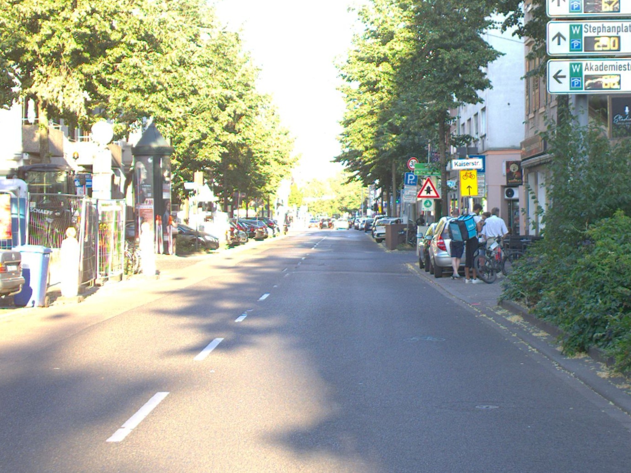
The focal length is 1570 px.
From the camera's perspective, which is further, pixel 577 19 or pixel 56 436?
pixel 577 19

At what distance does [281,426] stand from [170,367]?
15.2ft

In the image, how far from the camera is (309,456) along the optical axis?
9.82m

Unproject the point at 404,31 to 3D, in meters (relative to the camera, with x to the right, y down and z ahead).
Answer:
(2.80, -6.42, 49.38)

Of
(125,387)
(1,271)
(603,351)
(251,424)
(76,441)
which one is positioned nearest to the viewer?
(76,441)

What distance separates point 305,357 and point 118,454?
6.65 metres

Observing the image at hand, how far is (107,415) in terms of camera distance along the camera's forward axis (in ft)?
39.3

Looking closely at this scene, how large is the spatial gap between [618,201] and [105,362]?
23.5 feet

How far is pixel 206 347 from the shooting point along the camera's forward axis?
18.0 metres

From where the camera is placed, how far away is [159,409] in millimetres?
12376

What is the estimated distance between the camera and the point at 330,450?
1015 cm

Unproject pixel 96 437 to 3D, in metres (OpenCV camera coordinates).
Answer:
(-1.51, 1.38, 10.88)

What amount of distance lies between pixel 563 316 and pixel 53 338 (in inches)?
258

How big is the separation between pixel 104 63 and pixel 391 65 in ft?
37.1

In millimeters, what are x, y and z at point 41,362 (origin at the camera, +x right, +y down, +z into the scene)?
(-2876, 1315, 16586)

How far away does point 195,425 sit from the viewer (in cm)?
1136

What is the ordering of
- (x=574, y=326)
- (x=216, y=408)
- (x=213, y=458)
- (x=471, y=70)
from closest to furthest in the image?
(x=213, y=458), (x=216, y=408), (x=574, y=326), (x=471, y=70)

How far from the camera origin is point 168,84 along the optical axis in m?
41.0

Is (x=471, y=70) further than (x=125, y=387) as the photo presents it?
Yes

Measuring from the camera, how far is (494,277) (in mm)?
36228

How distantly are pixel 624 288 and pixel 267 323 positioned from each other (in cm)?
688

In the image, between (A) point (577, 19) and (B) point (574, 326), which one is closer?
(B) point (574, 326)

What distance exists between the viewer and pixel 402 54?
4922 cm
